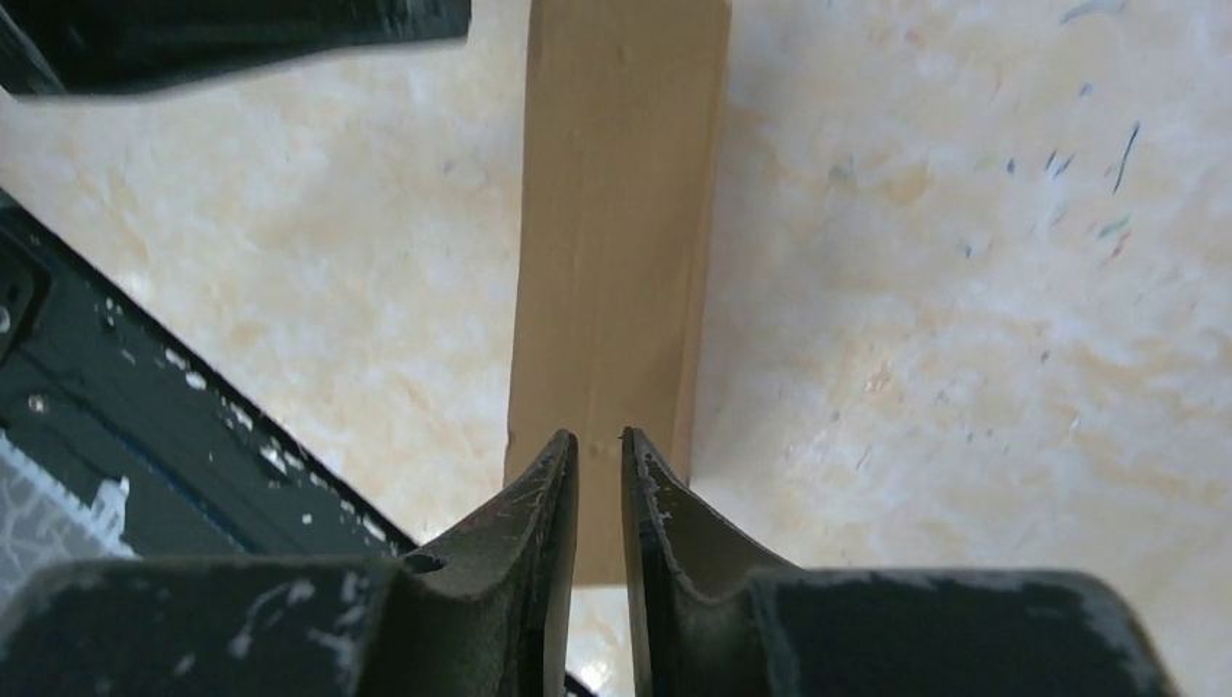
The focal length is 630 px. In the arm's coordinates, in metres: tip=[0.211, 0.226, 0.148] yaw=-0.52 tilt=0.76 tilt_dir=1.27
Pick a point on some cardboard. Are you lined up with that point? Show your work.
Cardboard: pixel (626, 57)
Where the gripper would land if lowered straight down: (627, 405)
Offset right in the picture ≈ -0.001 m
Offset up in the picture ≈ 0.096 m
Picture right, in the arm's axes = (cos(yaw), sin(yaw)) = (cos(-0.52), sin(-0.52)) = (0.868, -0.497)
Picture up, in the arm's axes = (-sin(yaw), cos(yaw)) = (0.497, 0.868)
Move = offset right × picture right + offset up × picture up = -0.001 × (0.868, -0.497) + 0.096 × (0.497, 0.868) = (0.047, 0.084) m
Target = tip + move = (0.211, 0.226) + (0.047, 0.084) = (0.258, 0.310) m
Length of the move = √(0.047² + 0.084²) = 0.096 m
Lined up (within 0.02 m)? 0.096 ≥ 0.02, so no
